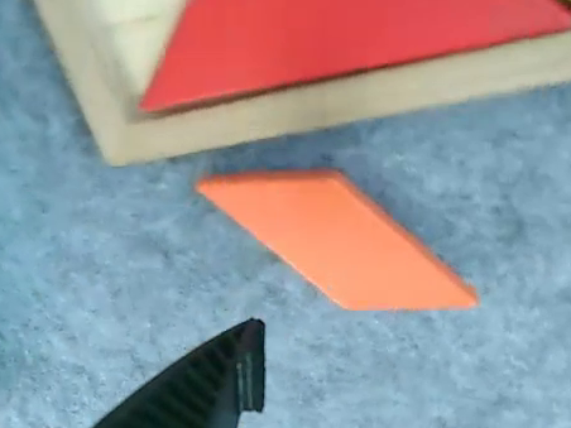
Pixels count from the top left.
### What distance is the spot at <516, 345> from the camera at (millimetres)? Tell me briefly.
The camera is separated from the spot at <516, 345> by 156 millimeters.

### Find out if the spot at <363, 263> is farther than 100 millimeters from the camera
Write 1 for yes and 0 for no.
1

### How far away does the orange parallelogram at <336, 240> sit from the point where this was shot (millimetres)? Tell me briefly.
The orange parallelogram at <336, 240> sits 144 millimeters from the camera.

